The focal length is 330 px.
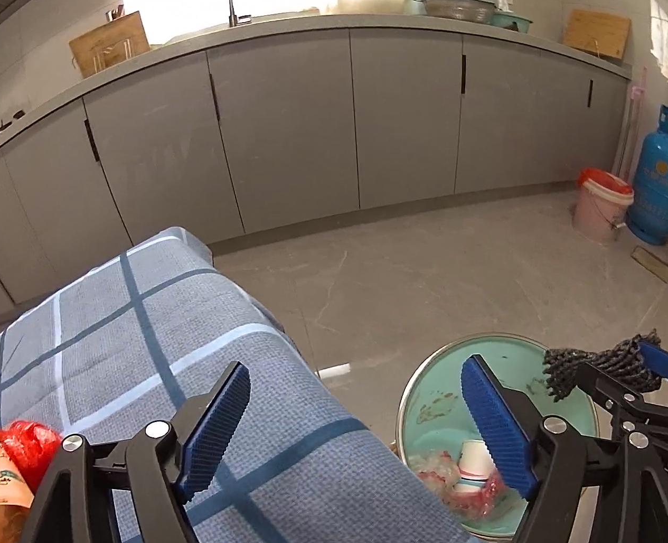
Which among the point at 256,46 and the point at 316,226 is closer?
the point at 256,46

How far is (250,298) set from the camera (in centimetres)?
30.7

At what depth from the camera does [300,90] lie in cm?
87.6

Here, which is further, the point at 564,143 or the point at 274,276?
the point at 564,143

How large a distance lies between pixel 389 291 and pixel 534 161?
0.96 m

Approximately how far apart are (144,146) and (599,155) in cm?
211.1

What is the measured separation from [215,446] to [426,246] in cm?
111.3

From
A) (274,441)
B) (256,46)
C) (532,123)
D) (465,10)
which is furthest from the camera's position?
(532,123)

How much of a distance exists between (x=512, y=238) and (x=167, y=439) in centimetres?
129.2

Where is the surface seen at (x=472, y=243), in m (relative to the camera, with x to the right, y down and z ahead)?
(0.507, -0.103, 1.117)

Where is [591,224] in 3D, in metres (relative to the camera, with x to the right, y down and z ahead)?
(1.062, -0.203, 1.032)

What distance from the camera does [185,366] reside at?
21.5cm

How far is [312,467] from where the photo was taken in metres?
0.15

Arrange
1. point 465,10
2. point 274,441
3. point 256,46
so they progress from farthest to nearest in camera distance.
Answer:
point 465,10 → point 256,46 → point 274,441

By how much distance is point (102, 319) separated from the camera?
26.0 cm

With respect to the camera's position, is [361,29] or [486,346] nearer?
[486,346]

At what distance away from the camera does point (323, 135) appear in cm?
98.4

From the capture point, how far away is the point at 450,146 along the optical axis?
3.626 feet

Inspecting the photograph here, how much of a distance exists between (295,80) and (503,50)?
77.5cm

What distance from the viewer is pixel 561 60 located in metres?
0.92

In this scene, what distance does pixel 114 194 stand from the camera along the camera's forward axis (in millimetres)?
901

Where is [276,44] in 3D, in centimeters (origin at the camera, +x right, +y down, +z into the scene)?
(-17.4, -65.6, 76.8)

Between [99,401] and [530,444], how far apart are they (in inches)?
10.64
